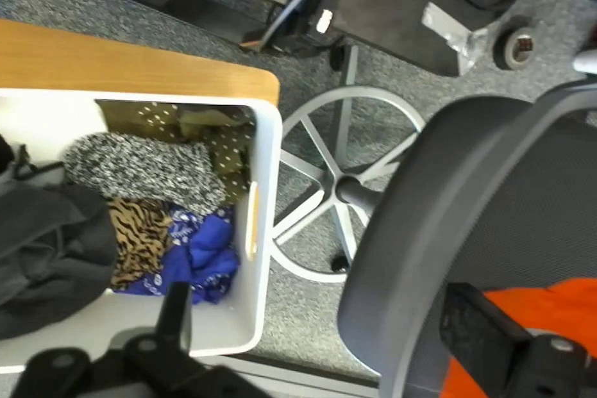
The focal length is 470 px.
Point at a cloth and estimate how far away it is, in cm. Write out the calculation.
Pixel: (134, 167)
Edges: (65, 154), (221, 182)
Apparent size = √((221 − 65)² + (182 − 154)²) = 158 px
True size ≈ 19.4 cm
Distance = focal length × true size ÷ apparent size = 470 × 19.4 ÷ 158 = 57.7 cm
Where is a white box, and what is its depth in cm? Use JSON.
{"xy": [40, 117], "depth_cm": 55.7}
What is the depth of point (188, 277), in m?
0.625
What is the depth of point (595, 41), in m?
1.508
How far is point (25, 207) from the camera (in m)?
0.487
